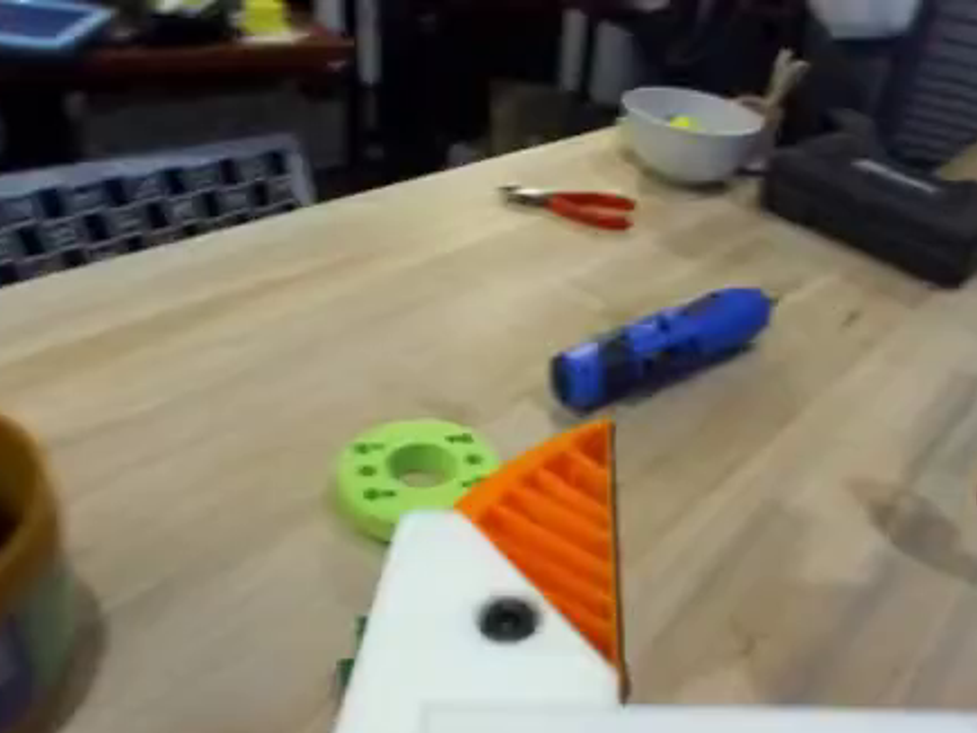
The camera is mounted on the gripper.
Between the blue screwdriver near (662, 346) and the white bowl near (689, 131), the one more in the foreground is the blue screwdriver.
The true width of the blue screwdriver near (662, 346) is two inches.
